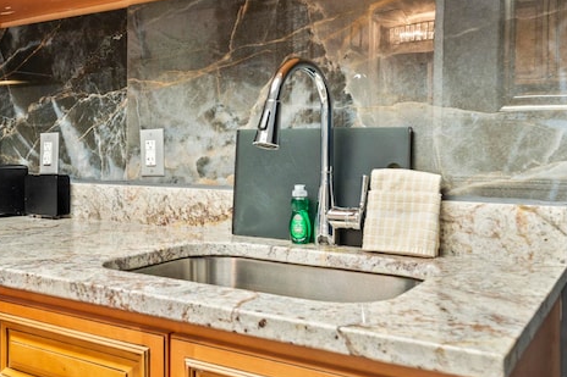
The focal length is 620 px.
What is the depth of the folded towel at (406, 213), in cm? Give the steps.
Edge pixels: (400, 168), (400, 255)
Physical size: about 17.6 cm
Size in the image = 255 - 168 = 87 px
Distance = focal length * physical size / size in the image = 620 * 17.6 / 87 = 125.4 cm
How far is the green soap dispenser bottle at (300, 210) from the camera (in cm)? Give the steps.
Edge pixels: (301, 184), (300, 244)
Physical size: about 13.5 cm
Size in the image = sqrt((301 - 300)^2 + (244 - 184)^2) = 60 px
Distance = focal length * physical size / size in the image = 620 * 13.5 / 60 = 139.5 cm
